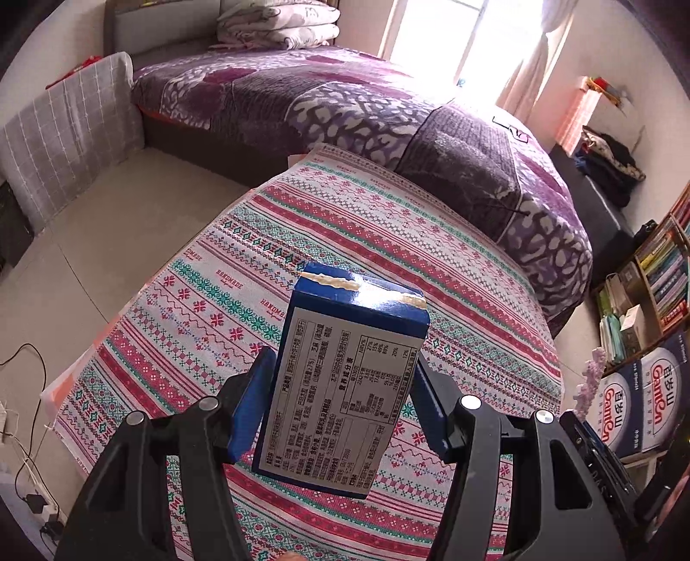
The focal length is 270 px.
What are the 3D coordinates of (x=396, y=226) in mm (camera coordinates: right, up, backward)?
(86, 91, -393)

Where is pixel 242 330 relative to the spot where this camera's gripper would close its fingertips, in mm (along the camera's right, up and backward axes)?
(-104, -13, -138)

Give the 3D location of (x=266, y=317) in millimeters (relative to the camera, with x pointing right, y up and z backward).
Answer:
(-80, -34, -284)

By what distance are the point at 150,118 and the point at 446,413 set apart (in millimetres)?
1239

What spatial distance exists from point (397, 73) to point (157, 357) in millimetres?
1403

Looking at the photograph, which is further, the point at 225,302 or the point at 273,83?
the point at 273,83

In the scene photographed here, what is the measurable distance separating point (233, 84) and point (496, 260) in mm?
772

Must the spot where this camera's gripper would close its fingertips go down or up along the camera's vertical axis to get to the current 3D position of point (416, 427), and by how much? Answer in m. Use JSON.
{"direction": "down", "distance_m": 0.115}

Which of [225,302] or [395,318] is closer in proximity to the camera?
[395,318]

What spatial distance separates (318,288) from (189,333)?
0.727 feet

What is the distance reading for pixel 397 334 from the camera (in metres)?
0.097

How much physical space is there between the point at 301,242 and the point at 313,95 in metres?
0.421

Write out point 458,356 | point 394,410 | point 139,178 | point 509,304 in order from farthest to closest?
1. point 139,178
2. point 509,304
3. point 458,356
4. point 394,410

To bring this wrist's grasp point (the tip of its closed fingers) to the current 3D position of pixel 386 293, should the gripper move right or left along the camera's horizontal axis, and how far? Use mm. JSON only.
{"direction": "right", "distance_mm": 19}

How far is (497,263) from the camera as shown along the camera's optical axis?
41.3 cm

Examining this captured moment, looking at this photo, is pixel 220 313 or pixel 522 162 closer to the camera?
pixel 220 313

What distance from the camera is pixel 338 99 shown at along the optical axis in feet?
1.666

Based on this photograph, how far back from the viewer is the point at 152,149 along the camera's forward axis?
84.3cm

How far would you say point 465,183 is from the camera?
45.6 centimetres

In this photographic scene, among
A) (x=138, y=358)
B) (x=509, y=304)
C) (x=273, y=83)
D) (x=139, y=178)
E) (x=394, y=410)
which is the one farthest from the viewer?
(x=139, y=178)

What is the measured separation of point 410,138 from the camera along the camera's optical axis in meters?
0.464

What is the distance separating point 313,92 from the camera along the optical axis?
515 mm

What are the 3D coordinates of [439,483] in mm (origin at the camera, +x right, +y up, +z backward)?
(107, -211, -212)

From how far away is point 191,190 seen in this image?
0.733 meters

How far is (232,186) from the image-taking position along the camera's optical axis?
751 mm

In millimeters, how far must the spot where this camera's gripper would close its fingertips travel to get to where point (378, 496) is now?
188

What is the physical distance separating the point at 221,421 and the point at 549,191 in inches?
31.01
